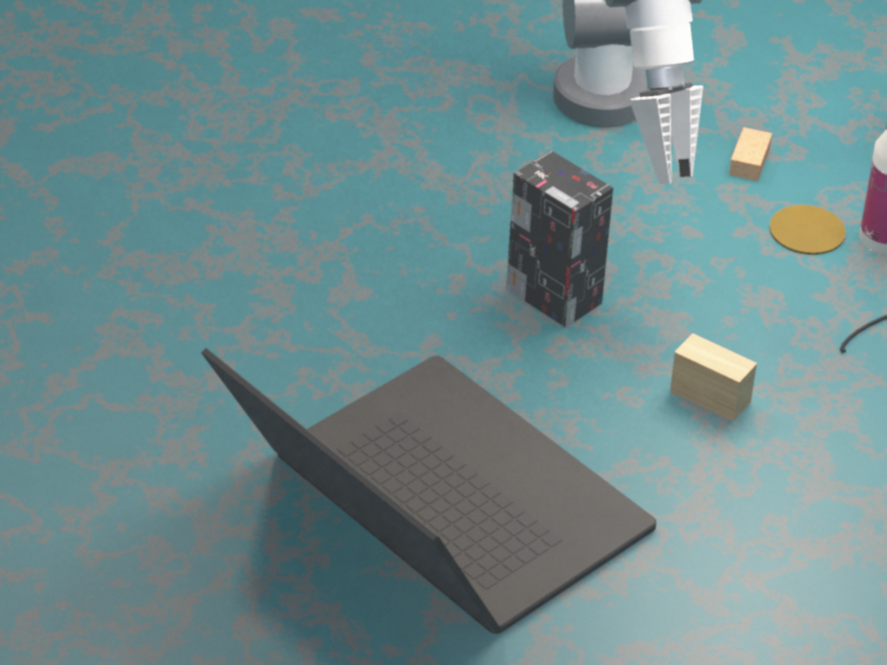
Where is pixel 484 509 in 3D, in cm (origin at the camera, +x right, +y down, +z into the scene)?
(4.5, 19.2, 283.4)

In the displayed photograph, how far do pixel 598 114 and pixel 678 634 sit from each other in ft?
2.881

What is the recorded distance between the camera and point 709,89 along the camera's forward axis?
3.456 m

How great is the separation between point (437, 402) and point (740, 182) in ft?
1.904

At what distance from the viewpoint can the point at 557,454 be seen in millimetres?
2904

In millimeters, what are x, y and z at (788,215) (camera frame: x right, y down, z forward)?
(429, -145, 3252)

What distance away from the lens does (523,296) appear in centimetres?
311.4

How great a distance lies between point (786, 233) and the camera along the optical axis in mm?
3226

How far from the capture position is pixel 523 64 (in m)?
3.484

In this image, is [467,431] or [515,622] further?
[467,431]

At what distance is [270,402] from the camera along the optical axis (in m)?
2.662

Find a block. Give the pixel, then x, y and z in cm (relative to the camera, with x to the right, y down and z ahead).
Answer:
(712, 377), at (30.4, 5.1, 295.2)

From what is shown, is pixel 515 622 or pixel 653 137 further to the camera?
pixel 653 137

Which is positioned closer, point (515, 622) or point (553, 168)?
point (515, 622)

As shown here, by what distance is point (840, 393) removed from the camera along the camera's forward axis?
3013 mm

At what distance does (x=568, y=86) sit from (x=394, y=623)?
0.938 meters

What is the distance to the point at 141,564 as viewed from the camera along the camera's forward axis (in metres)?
2.773

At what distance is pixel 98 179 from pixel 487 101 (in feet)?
1.717
